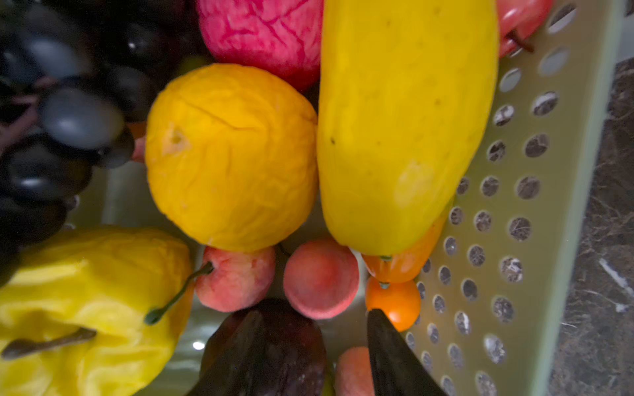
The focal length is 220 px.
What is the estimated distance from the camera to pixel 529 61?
0.09m

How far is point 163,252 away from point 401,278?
112mm

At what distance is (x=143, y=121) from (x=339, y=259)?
0.319 ft

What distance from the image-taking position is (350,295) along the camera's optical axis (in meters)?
0.11

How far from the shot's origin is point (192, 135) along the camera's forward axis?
67 mm

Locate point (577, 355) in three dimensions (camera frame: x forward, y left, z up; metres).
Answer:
(0.172, -0.203, -0.116)

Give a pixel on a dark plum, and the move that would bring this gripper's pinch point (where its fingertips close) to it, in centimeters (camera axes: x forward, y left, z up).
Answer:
(274, 350), offset (0.0, 1.7, -1.1)

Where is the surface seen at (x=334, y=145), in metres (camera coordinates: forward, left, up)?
(0.064, -0.005, 0.014)

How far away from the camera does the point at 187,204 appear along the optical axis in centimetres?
7.1

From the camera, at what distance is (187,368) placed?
13.9cm

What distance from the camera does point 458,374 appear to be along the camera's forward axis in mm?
95

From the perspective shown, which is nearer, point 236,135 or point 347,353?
point 236,135

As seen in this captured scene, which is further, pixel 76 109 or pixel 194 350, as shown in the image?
pixel 194 350

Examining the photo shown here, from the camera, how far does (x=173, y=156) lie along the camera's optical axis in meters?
0.07

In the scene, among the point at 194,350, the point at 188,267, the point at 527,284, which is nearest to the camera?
the point at 527,284

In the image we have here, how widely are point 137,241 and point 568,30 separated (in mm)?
181

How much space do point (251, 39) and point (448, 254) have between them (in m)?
0.13

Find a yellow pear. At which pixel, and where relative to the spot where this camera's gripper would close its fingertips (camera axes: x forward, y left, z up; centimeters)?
(86, 309), offset (-2.1, 7.6, 1.5)

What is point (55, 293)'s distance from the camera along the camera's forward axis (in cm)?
7.2
